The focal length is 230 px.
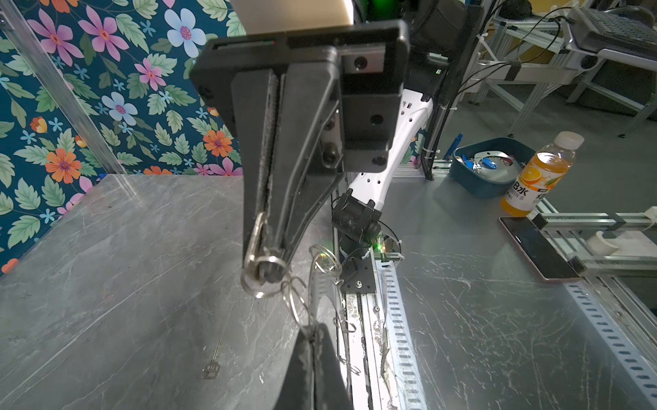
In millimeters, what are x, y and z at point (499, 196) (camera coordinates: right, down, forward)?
(500, -27, 621)

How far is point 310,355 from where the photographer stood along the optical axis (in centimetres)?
7.6

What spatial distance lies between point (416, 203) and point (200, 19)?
0.66m

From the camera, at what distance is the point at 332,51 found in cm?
9.5

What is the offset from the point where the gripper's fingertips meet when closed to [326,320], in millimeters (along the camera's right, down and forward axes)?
(21, 146, 332)

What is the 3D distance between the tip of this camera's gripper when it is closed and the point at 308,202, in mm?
59

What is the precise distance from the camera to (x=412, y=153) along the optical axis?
0.71 metres

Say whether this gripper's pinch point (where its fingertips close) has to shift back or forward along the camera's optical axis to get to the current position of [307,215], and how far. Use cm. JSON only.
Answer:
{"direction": "forward", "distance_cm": 2.1}

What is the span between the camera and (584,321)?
1.378 ft

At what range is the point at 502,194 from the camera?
608 mm

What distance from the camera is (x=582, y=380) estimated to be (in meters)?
0.36

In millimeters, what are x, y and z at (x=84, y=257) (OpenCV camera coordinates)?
(-522, 105, 518)

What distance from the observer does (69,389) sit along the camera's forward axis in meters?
0.36

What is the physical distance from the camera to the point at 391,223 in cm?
57.5

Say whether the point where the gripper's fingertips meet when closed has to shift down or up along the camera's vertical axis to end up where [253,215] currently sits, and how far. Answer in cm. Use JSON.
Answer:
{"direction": "up", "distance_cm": 4.8}

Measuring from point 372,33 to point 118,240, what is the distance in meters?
0.68

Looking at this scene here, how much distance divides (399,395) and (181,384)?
0.34 metres

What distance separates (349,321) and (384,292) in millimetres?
88

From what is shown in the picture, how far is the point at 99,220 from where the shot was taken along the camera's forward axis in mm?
591

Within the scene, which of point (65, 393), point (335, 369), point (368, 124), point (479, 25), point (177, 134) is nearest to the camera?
point (335, 369)

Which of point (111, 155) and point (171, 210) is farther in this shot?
point (111, 155)

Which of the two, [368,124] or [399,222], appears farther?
[399,222]

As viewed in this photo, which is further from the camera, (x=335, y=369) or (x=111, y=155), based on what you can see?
(x=111, y=155)

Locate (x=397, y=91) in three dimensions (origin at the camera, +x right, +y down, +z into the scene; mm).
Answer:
(38, -51, 107)

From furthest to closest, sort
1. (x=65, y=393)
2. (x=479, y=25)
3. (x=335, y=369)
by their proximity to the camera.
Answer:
(x=65, y=393), (x=479, y=25), (x=335, y=369)

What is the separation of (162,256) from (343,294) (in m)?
0.41

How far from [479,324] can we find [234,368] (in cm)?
43.5
